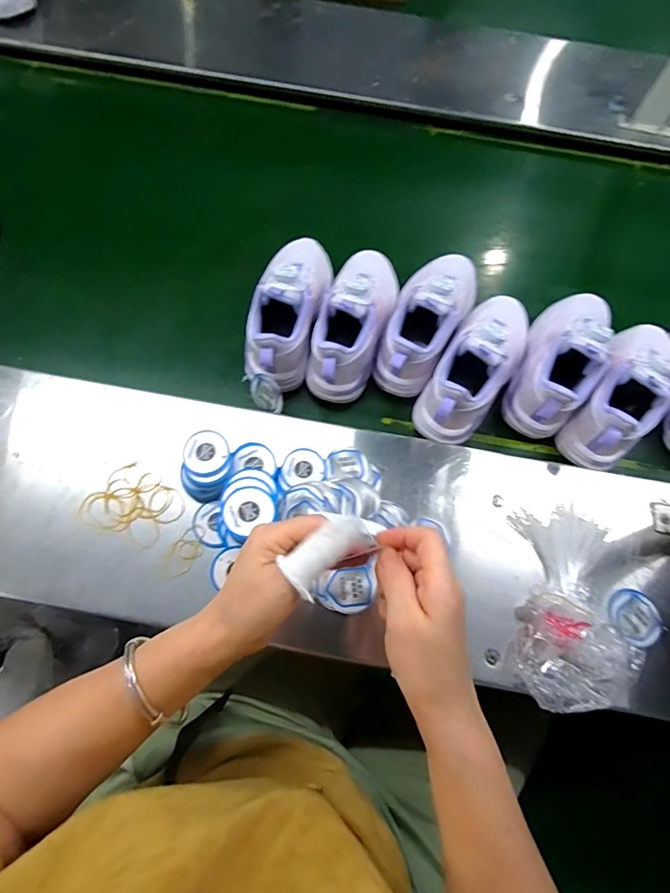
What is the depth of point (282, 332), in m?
0.491
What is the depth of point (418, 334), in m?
0.496
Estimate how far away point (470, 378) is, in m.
0.471
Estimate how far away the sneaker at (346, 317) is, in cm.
52.6
